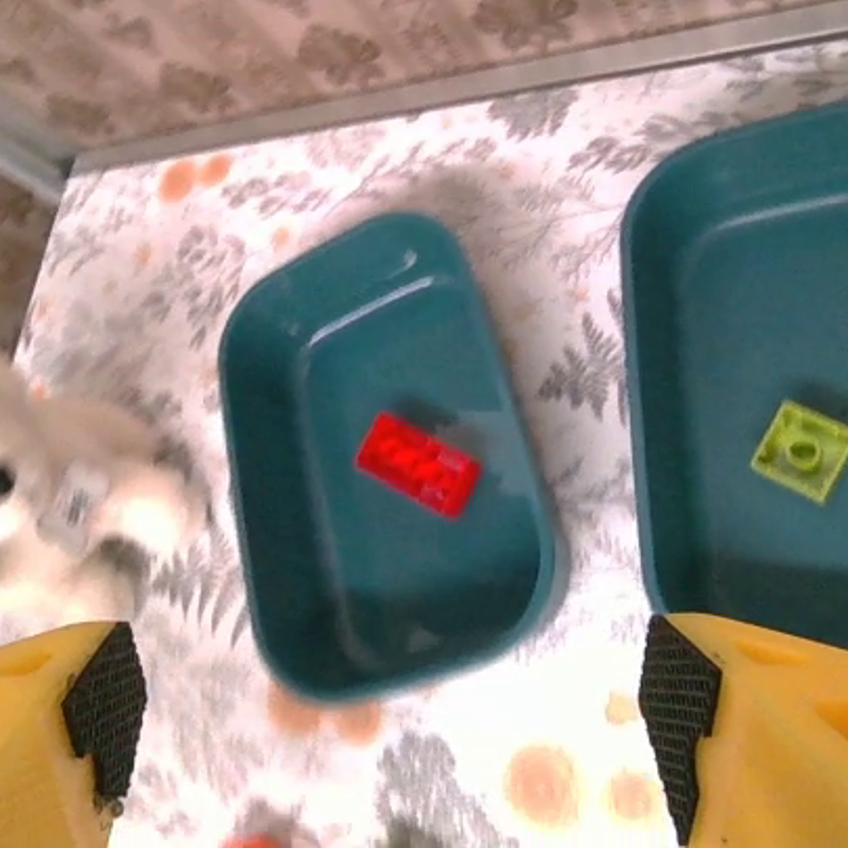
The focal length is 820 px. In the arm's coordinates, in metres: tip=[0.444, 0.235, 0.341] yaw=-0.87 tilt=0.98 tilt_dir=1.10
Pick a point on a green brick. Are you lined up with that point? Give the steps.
Green brick: at (800, 447)
Going straight down, the gripper lands at: (764, 694)
Offset right in the picture ≈ 0.036 m
Offset up in the picture ≈ 0.100 m
Picture right, in the arm's axes = (cos(yaw), sin(yaw)) = (cos(-0.87), sin(-0.87)) = (0.645, -0.764)
Picture up, in the arm's axes = (-sin(yaw), cos(yaw)) = (0.764, 0.645)
Move = offset right · picture right + offset up · picture up = 0.036 · (0.645, -0.764) + 0.100 · (0.764, 0.645) = (0.100, 0.037) m
Target = tip + move = (0.444, 0.235) + (0.100, 0.037) = (0.544, 0.272) m
Distance to move = √(0.100² + 0.037²) = 0.107 m
Lined up (within 0.02 m)? 0.107 ≥ 0.02, so no
